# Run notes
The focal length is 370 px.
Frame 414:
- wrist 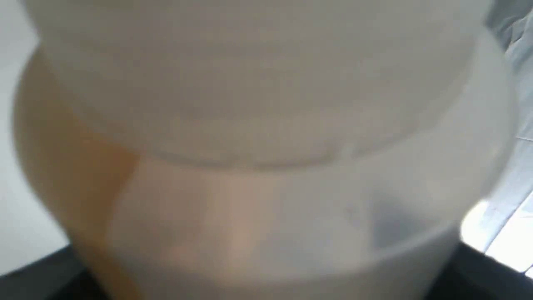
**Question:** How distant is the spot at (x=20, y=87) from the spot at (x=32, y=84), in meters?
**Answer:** 0.008 metres

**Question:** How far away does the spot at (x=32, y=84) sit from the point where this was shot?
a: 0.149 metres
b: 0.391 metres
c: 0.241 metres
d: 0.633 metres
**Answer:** c

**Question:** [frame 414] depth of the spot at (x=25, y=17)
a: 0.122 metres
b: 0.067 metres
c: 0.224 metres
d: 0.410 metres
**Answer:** c

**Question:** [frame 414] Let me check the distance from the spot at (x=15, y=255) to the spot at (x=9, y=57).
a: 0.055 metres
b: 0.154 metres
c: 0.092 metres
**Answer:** b

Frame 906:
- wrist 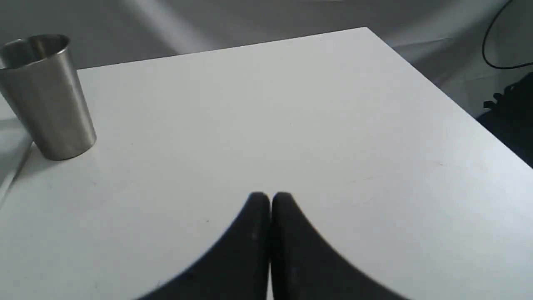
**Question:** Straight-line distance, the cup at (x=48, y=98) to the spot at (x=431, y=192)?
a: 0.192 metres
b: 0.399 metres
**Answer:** b

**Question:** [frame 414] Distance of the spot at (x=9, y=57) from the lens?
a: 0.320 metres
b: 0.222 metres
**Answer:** b

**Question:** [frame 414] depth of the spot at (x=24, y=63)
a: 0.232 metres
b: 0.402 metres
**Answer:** a

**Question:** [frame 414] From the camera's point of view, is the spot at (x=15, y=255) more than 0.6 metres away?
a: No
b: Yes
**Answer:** a

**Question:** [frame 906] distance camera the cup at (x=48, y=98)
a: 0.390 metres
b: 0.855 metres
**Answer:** a

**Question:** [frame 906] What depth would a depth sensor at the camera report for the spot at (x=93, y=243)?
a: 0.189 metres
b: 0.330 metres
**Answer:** b

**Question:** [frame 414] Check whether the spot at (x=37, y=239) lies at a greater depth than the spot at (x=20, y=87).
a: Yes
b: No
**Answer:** a

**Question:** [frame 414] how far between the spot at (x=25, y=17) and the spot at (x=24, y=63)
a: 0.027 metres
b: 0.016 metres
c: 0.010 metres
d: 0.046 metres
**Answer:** a

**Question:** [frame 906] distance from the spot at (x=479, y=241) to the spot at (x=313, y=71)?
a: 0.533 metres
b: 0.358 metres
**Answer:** b

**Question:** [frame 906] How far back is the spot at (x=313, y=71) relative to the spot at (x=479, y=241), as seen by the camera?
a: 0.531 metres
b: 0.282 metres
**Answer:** b

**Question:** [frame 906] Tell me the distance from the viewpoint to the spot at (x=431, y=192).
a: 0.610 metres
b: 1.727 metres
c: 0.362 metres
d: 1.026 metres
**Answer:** c

